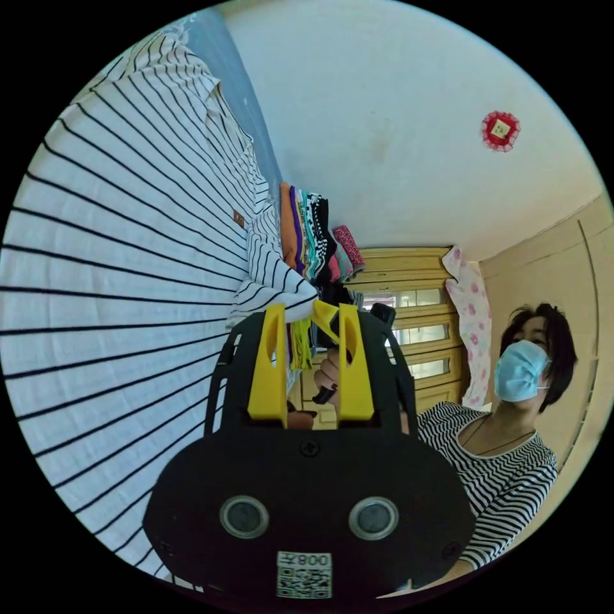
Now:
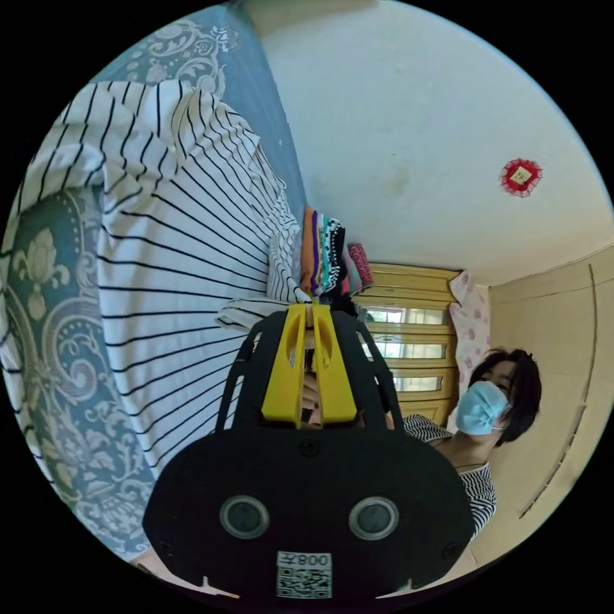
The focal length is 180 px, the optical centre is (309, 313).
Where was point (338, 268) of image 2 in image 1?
[325, 241]
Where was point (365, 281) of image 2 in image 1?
[356, 264]
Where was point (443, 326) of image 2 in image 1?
[442, 305]
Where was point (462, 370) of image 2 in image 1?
[469, 348]
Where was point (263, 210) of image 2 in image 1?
[225, 155]
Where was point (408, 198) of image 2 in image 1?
[391, 165]
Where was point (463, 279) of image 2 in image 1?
[455, 254]
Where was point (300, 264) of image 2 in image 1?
[281, 242]
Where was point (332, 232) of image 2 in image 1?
[313, 205]
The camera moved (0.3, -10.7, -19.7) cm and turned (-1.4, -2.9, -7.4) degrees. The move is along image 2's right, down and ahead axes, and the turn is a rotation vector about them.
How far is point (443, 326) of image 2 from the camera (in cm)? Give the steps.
In image 1: (442, 305)
Lens distortion: too large to triangulate
Estimated depth ~ 224.0 cm
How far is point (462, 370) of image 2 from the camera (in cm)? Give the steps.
In image 1: (469, 348)
Lens distortion: too large to triangulate
Estimated depth ~ 195.5 cm
